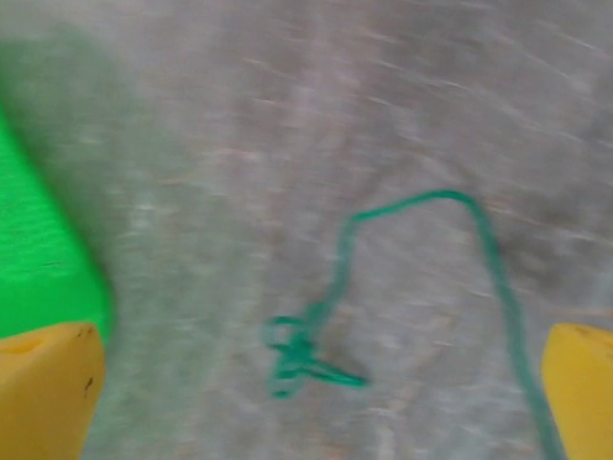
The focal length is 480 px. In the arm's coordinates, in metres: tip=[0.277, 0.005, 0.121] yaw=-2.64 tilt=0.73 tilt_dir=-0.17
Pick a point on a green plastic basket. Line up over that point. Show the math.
Green plastic basket: pixel (6, 266)
Where the gripper would land: (482, 253)
Gap right in the picture ≈ -0.223 m
Gap up in the picture ≈ -0.022 m
Picture right, in the arm's axes = (cos(yaw), sin(yaw)) = (cos(-2.64), sin(-2.64)) = (-0.877, -0.481)
Picture up, in the arm's axes = (-sin(yaw), cos(yaw)) = (0.481, -0.877)
Move = gap right * picture right + gap up * picture up = -0.223 * (-0.877, -0.481) + (-0.022) * (0.481, -0.877) = (0.185, 0.127) m
Target = tip + move = (0.277, 0.005) + (0.185, 0.127) = (0.462, 0.132) m
Distance to move = sqrt(0.185^2 + 0.127^2) = 0.224 m
Lined up to begin with (within 0.02 m)? 0.224 >= 0.02, so no
